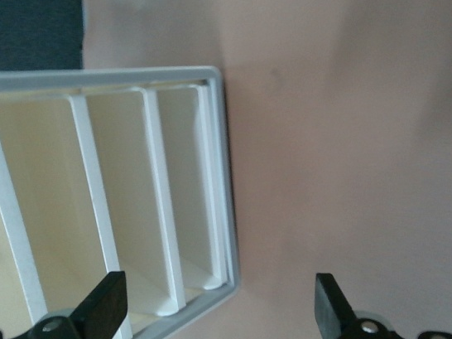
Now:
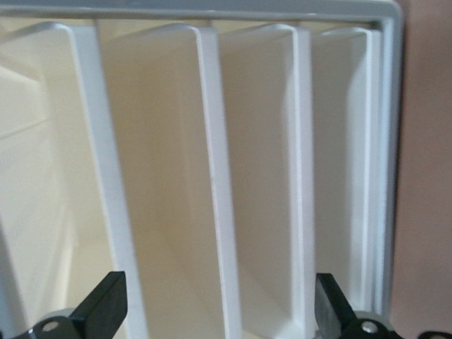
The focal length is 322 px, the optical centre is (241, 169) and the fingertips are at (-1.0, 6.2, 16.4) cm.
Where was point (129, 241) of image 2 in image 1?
[29, 254]
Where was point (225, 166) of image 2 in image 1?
[101, 189]
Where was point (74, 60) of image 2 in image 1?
out of view
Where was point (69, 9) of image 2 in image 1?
out of view
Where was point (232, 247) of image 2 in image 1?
[112, 247]
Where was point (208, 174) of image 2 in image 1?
[89, 196]
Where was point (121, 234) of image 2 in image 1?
[21, 250]
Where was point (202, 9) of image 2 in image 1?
[72, 84]
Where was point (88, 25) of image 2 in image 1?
out of view
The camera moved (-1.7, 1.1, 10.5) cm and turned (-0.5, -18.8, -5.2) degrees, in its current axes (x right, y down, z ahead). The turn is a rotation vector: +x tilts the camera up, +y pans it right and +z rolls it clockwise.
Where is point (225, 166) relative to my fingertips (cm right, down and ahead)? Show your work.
In image 1: (101, 189)
Lens distortion: small
Without the rotation = (101, 189) rotated by (0.5, 18.8, 5.2) degrees = (213, 178)
Shift in x = 213 − 225 = -12 px
Pixels from centre = 213 − 241 = -28 px
Depth = (focal length × move right − pixels from centre × move ahead) / shift = (322 × (-1.7) − (-28) × 10.5) / (-12) = (-547.4 − (-294)) / (-12) = -253.4 / (-12) = 21.1 cm
Right of the camera = (x − centre x) × depth / focal length = (225 − 241) × 21.1 / 322 = -1.0 cm
Down from the camera = (y − centre y) × depth / focal length = (166 − 169) × 21.1 / 322 = -0.2 cm
Offset = (right, down, depth) − fingertips = (-1.0, -0.2, 21.1) − (-1.0, 6.2, 16.4) = (0.0, -6.4, 4.7) cm
Between the fingers? no
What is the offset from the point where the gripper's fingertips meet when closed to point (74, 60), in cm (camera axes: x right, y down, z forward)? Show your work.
In image 1: out of view, so can't triangulate
Depth by eye ≈ 15.7 cm
Right of the camera = (x − centre x) × depth / focal length = (74 − 241) × 15.7 / 322 = -8.1 cm
Down from the camera = (y − centre y) × depth / focal length = (60 − 169) × 15.7 / 322 = -5.3 cm
Offset = (right, down, depth) − fingertips = (-8.1, -5.3, 15.7) − (-1.0, 6.2, 16.4) = (-7.1, -11.5, -0.7) cm
Between the fingers? no
